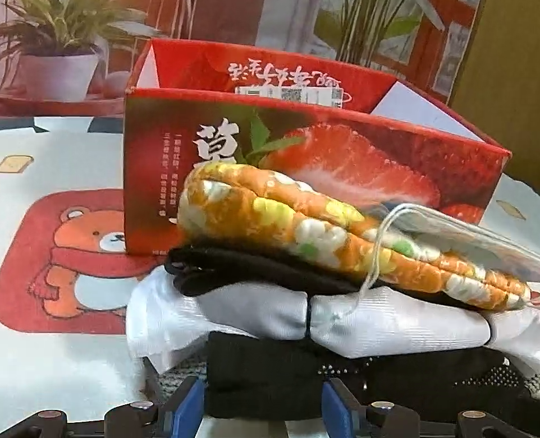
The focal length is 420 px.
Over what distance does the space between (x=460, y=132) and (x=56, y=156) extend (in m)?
0.420

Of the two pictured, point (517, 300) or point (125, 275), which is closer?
point (517, 300)

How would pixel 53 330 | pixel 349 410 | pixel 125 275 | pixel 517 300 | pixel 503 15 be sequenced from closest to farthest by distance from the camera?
pixel 349 410
pixel 517 300
pixel 53 330
pixel 125 275
pixel 503 15

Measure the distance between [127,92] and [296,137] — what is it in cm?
11.1

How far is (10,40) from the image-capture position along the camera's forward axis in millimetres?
559

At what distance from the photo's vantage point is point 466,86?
2.457ft

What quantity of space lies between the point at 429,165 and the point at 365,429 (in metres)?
0.253

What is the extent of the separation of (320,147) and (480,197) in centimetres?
15.7

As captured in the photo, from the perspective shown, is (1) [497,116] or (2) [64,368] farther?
(1) [497,116]

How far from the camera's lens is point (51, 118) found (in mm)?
532

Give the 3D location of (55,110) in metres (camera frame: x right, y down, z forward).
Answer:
(-0.366, -0.202, 0.645)

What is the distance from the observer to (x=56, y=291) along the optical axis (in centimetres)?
25.6

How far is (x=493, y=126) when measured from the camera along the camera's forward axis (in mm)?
778

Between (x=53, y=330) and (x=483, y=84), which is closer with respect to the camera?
(x=53, y=330)

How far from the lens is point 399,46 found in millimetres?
691

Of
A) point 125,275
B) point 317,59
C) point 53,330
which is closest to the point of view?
point 53,330

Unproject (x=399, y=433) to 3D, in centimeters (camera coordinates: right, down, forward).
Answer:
(2.9, 4.6, 8.0)

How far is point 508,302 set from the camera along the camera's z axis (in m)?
0.177

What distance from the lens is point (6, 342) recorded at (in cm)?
20.9

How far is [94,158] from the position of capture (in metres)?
0.428

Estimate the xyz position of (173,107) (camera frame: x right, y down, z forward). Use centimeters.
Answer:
(-5.9, -7.0, 24.9)

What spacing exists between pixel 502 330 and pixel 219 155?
0.198m

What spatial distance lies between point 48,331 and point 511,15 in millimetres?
885
